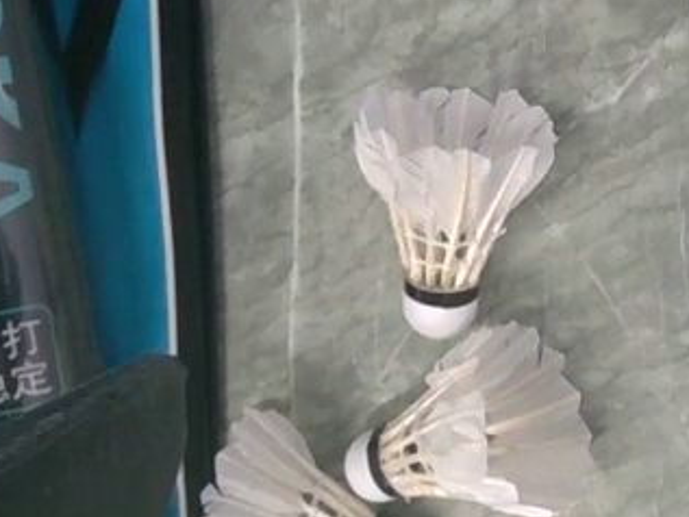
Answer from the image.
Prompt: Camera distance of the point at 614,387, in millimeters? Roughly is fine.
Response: about 328 mm

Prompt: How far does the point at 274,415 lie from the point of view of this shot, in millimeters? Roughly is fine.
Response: about 356 mm

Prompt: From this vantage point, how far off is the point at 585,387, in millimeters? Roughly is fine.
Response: about 333 mm

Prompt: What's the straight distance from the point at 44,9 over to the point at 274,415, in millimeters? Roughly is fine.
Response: about 165 mm

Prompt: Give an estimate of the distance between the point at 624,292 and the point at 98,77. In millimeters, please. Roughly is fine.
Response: about 209 mm

